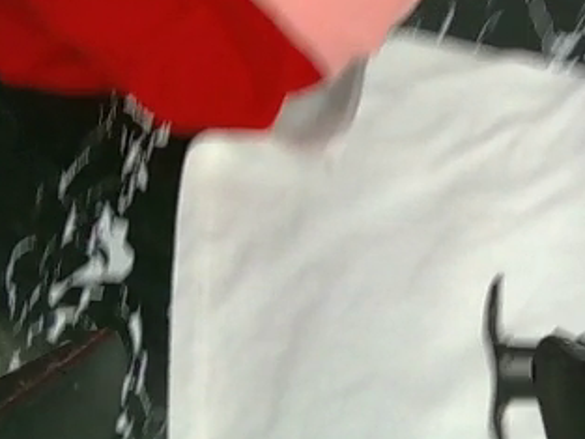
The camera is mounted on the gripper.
distance camera to the spot at x=363, y=215 (millimetres) ... 450
the spot at x=146, y=148 depth (millimetres) ... 426
Distance (the spot at x=146, y=148, the spot at x=23, y=411) (millimetres) ... 334
depth of the spot at x=113, y=325 (millimetres) ... 405
closest between the spot at x=23, y=411 and the spot at x=471, y=411 ... spot at x=23, y=411
the spot at x=447, y=312 distance from lens (millimetres) ... 453
viewer distance to the spot at x=133, y=400 (millimetres) ... 401
